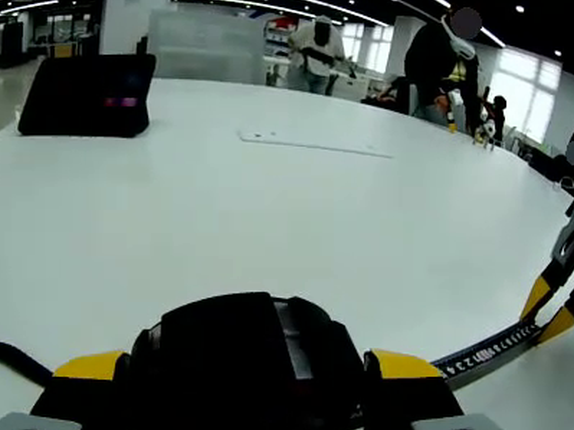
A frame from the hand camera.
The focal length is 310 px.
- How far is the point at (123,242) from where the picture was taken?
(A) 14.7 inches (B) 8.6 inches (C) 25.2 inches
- B
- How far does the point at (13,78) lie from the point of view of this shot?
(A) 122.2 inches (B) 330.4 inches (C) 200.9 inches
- A
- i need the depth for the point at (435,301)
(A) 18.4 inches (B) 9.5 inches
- B
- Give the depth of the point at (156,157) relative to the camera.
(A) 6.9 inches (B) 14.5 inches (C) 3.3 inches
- B
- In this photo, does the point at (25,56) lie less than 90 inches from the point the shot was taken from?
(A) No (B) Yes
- A
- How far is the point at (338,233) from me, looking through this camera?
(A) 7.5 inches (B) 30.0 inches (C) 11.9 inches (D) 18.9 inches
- C
